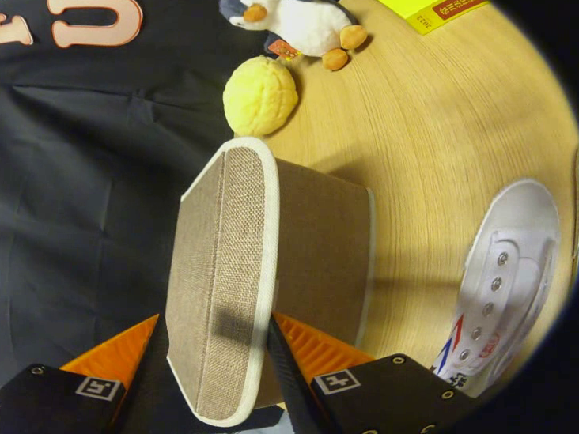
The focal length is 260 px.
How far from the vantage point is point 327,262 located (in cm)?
22.9

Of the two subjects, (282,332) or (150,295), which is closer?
(282,332)

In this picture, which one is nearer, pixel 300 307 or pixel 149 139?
pixel 300 307

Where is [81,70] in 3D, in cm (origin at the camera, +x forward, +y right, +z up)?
(56.5, -69.2, 62.7)

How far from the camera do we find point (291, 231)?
206 mm

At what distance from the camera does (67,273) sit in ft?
2.120

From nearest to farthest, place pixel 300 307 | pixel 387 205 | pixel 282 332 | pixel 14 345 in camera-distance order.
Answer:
pixel 282 332 → pixel 300 307 → pixel 387 205 → pixel 14 345

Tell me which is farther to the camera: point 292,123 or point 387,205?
point 292,123

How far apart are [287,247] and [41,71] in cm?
113.5

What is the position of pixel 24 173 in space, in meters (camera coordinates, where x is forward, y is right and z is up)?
(0.570, -0.955, 0.188)

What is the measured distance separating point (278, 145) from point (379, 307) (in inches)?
14.76

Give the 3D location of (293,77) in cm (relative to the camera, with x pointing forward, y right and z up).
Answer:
(45.9, 2.8, 31.7)

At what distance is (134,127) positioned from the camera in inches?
31.24

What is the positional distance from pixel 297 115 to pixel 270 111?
0.059 metres

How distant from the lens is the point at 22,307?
0.507 metres

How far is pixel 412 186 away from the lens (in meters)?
0.254

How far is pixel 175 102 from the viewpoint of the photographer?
0.814 meters

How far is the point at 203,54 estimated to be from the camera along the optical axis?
0.624m

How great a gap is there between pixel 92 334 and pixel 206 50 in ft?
3.944

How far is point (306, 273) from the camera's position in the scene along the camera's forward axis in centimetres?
21.2

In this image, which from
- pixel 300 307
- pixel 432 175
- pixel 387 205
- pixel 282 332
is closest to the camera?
pixel 282 332

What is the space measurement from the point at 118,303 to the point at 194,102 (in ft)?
3.008

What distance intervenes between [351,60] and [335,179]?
247 millimetres
